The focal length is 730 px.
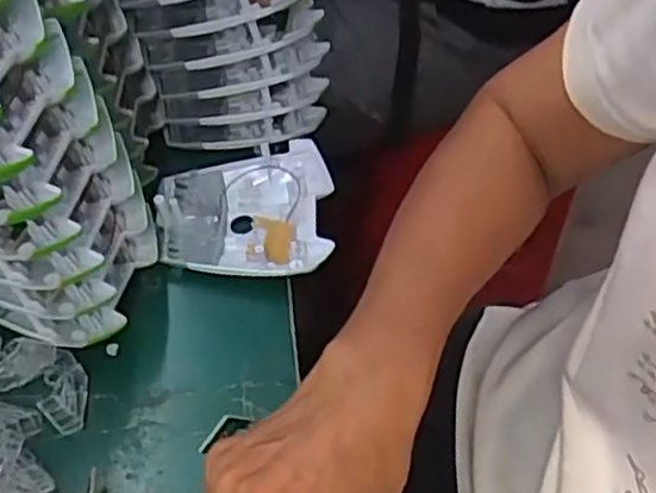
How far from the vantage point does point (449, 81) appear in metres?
0.847

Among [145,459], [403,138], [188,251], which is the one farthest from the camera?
[403,138]

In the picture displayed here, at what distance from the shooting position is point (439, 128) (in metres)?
0.875

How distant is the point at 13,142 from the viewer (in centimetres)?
31.1

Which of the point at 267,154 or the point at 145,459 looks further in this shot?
the point at 267,154

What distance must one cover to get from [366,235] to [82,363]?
52.8 cm

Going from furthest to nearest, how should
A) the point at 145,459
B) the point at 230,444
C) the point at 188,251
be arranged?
the point at 188,251 > the point at 145,459 > the point at 230,444

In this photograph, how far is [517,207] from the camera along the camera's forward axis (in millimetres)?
401

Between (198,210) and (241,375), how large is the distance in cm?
11.8

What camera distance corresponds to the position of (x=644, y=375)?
346mm

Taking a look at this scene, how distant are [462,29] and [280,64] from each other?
0.401m

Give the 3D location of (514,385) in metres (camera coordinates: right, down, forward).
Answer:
(0.118, 0.089, 0.472)

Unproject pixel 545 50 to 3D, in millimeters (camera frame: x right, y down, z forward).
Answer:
(114, -102, 408)

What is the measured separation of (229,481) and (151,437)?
0.352 ft

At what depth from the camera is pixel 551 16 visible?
0.831 metres

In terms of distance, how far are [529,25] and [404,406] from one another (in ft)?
2.048

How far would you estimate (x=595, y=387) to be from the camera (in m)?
0.384

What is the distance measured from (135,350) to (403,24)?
1.751 feet

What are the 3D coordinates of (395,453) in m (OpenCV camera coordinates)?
(0.028, 0.086, 0.301)

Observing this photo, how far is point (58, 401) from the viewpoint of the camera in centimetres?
37.6

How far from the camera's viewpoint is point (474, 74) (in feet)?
2.787

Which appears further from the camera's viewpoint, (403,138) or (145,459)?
(403,138)
